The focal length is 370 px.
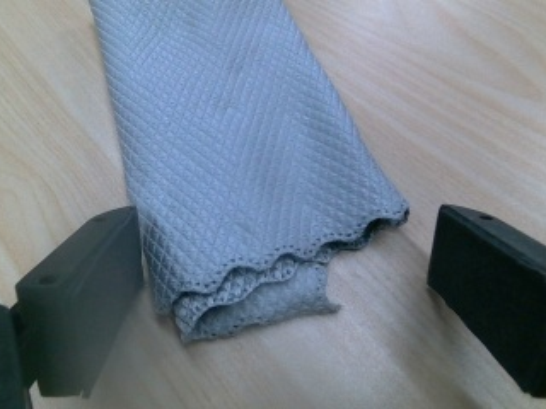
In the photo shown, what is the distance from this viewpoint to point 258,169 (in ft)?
0.359

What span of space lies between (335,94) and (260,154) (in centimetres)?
3.6

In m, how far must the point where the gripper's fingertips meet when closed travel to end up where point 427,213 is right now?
0.044

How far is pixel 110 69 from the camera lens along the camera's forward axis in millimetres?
130

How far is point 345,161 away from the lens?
0.111 m

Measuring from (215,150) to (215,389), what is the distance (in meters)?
0.065

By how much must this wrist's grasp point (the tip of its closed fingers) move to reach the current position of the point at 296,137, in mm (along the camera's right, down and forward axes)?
(5, -27, 4)

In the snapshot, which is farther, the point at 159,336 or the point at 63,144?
the point at 63,144

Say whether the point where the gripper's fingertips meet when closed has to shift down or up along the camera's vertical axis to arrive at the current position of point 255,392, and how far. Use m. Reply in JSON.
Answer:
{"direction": "down", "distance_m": 0.039}

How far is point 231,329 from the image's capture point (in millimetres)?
92

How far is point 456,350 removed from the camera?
0.314 ft

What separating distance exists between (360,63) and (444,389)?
0.371 ft

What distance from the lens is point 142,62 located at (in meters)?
0.128

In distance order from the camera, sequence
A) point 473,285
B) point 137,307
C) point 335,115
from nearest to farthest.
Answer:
point 473,285 < point 137,307 < point 335,115

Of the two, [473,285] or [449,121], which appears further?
[449,121]

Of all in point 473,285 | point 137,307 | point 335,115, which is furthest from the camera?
point 335,115

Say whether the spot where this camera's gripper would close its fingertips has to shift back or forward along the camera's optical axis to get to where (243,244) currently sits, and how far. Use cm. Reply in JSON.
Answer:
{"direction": "back", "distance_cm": 1.8}

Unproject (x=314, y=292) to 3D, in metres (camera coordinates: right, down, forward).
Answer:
(0.010, 0.022, 0.095)

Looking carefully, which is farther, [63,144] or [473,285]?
[63,144]

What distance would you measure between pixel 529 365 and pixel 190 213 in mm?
79

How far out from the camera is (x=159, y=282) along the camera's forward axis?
93 millimetres

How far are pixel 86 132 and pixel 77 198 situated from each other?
0.027 metres

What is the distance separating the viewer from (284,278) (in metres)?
0.094

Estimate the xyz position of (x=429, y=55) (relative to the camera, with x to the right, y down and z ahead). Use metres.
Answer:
(0.061, -0.059, 0.148)

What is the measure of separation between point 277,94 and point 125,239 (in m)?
0.071

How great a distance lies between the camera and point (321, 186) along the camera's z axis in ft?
0.356

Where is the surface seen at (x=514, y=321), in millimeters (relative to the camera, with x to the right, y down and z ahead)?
(42, 20, 67)
